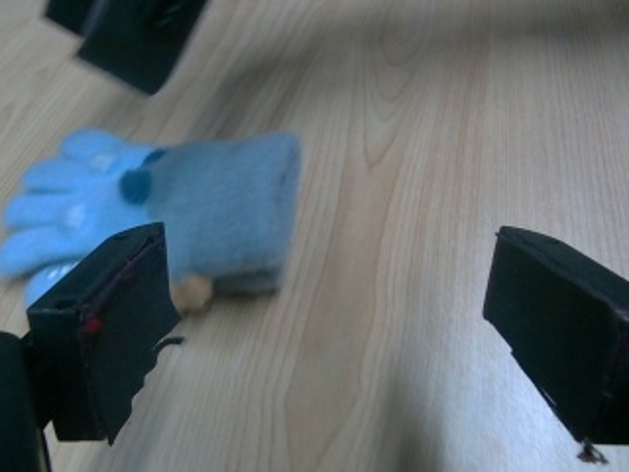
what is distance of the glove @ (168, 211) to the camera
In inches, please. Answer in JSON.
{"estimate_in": 6.4}
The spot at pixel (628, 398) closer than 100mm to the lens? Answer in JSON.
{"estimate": true}
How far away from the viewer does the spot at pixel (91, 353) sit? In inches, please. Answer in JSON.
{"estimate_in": 2.6}
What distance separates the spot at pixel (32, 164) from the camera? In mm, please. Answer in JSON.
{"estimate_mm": 215}
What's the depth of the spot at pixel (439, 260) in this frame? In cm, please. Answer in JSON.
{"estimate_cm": 16.3}
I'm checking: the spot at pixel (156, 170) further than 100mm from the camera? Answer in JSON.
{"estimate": true}
